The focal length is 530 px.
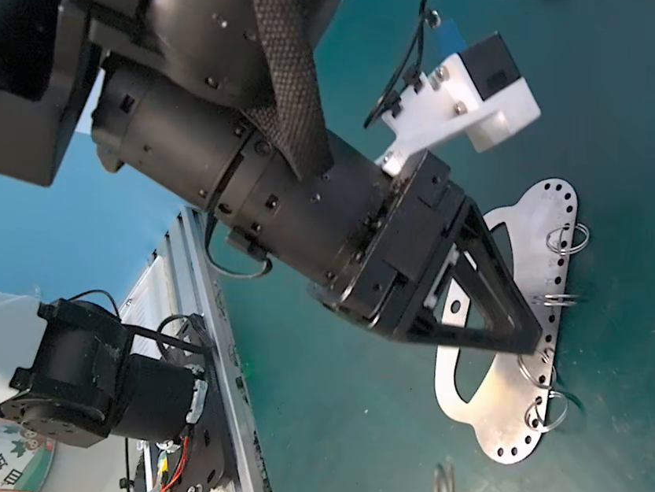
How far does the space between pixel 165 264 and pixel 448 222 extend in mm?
595

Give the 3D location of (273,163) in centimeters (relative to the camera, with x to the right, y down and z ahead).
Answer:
(-1.7, -2.9, 20.7)

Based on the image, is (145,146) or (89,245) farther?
(89,245)

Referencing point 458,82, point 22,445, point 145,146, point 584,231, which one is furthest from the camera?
point 22,445

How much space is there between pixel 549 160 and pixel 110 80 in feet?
0.751

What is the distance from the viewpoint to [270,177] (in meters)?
0.209

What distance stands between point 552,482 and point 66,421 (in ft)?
1.098

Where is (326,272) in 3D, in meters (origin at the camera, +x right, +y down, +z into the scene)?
(0.002, 0.010, 0.223)

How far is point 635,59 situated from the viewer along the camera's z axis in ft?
0.913

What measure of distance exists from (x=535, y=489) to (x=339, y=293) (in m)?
0.132

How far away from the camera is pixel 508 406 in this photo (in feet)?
0.863

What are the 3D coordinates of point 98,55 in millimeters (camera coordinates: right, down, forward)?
(-71, -58, 195)

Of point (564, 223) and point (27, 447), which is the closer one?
point (564, 223)

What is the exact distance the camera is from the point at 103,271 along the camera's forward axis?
0.795 meters

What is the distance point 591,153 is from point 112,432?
1.335ft

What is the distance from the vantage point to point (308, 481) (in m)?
0.369

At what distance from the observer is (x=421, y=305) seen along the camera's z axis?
0.198 m

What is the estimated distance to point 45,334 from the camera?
16.69 inches

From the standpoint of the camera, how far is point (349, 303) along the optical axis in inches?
7.71

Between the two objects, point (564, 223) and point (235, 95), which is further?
point (564, 223)

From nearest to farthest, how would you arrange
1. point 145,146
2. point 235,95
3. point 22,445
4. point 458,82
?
point 235,95 < point 145,146 < point 458,82 < point 22,445

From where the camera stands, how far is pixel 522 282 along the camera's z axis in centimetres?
28.3

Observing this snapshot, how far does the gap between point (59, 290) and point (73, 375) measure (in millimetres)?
404
